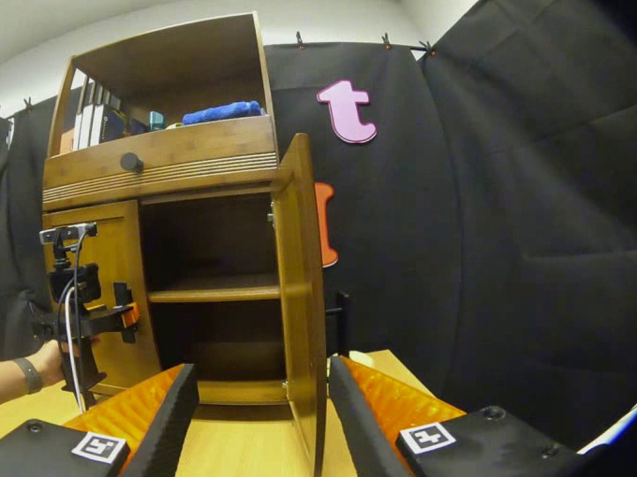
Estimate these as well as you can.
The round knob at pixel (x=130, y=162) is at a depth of 48.5 cm.
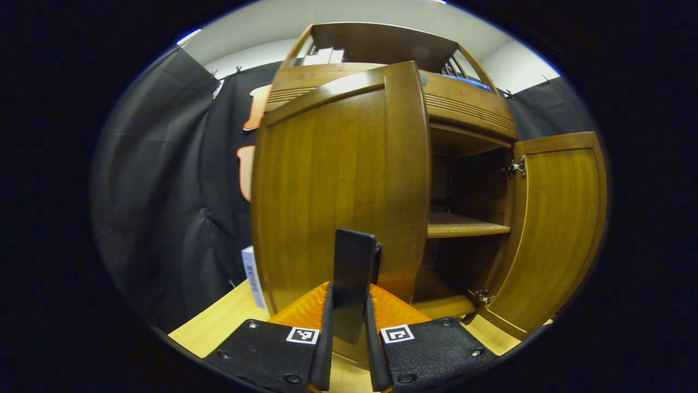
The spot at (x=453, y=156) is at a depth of 54.7 cm.
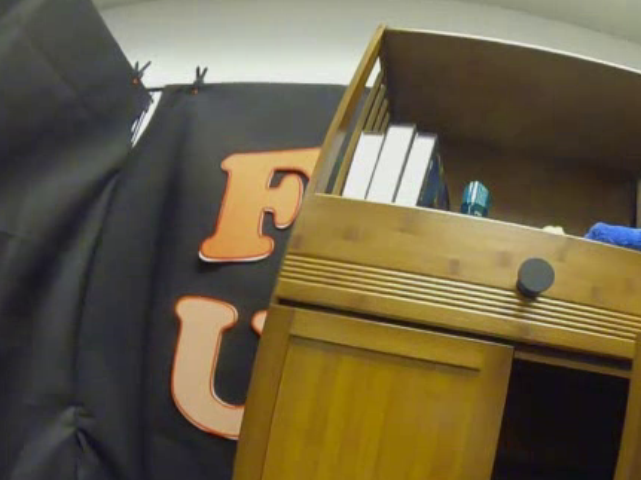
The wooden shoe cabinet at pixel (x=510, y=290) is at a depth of 49.0 cm.
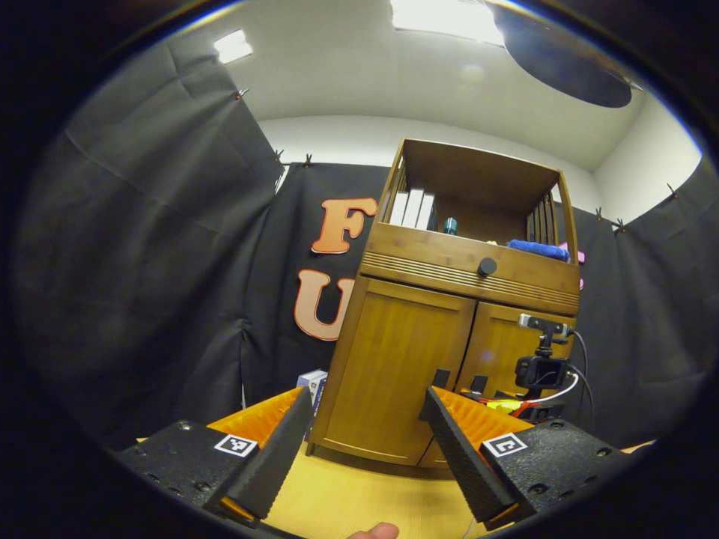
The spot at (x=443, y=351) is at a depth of 46.9 cm.
